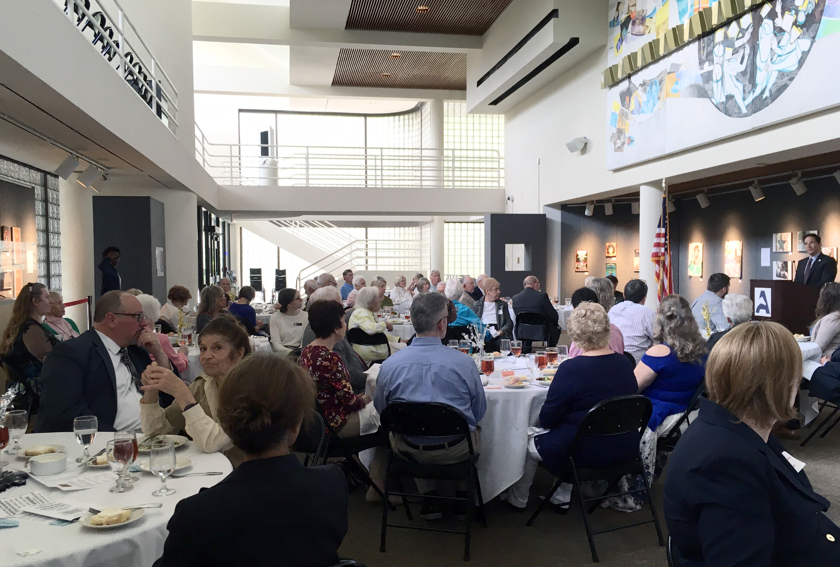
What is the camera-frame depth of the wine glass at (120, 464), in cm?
199.1
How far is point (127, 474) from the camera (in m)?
2.033
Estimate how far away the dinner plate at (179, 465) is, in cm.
224.8
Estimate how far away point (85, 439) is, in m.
2.205
